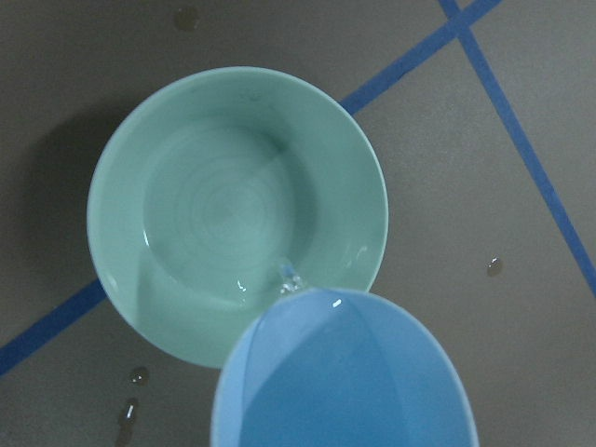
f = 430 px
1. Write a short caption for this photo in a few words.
Blue cup tilted over a green bowl
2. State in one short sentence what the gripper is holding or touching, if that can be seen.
No gripper fingers are in view, so it can't be seen whether the gripper is holding anything.
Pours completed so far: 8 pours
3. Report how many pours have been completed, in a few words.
8 pours
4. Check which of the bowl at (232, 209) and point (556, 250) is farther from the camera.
point (556, 250)
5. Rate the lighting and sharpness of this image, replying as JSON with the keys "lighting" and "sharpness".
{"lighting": "dim", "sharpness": "slightly soft"}
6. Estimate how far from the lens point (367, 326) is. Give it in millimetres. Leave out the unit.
172
